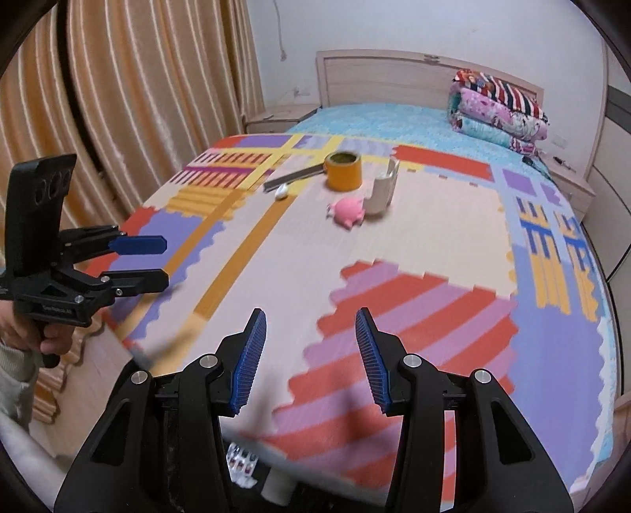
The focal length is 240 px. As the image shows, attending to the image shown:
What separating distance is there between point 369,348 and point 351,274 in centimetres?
13.9

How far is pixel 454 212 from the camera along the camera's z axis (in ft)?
0.866

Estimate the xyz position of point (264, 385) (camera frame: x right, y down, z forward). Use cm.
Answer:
(-4.0, 10.0, 16.8)

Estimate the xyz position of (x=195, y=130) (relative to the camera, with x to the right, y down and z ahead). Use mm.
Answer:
(-828, -882, 1365)

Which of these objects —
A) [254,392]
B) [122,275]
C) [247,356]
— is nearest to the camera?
[247,356]

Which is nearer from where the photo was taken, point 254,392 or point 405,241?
point 254,392

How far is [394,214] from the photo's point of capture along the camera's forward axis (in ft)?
0.898

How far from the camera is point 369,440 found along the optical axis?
13.1 centimetres

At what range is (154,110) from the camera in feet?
3.316

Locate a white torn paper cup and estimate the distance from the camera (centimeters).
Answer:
[381, 190], 24.0 centimeters

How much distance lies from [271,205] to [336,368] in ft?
0.740

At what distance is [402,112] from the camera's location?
1.391 m

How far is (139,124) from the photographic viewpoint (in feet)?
3.179

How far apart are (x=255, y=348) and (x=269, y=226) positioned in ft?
0.679

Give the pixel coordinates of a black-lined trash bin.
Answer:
[252,470]

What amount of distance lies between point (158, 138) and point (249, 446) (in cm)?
159.6

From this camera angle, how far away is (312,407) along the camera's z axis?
0.154 meters

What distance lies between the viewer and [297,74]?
5.476 ft

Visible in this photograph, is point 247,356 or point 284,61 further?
point 284,61

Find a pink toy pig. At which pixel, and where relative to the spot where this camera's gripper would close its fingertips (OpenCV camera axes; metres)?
(347,209), offset (0.035, -0.089, 0.133)
